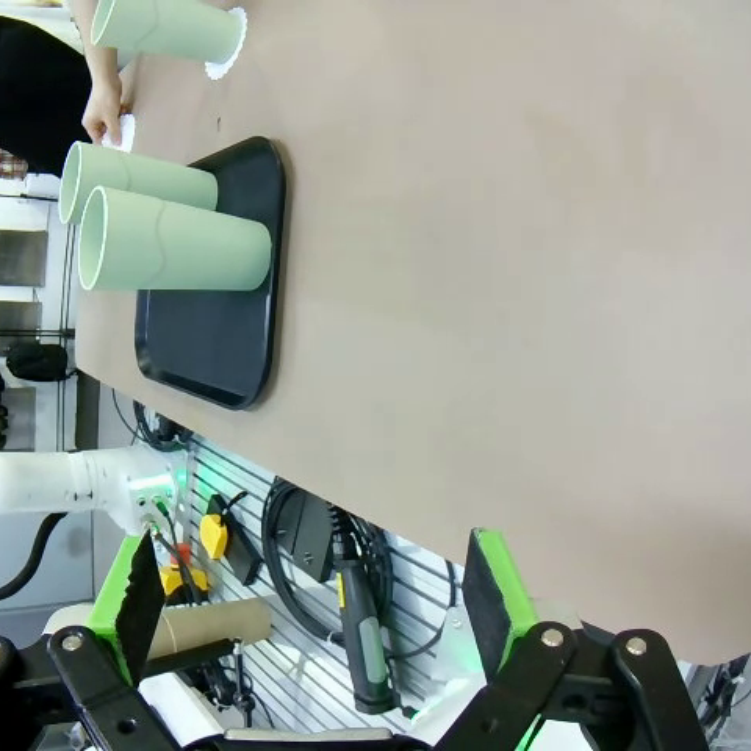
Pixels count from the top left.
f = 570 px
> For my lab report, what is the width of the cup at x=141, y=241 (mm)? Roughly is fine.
roughly 73mm
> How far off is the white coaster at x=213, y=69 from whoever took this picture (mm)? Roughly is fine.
605mm, roughly.
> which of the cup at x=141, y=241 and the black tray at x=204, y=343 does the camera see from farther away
That's the black tray.
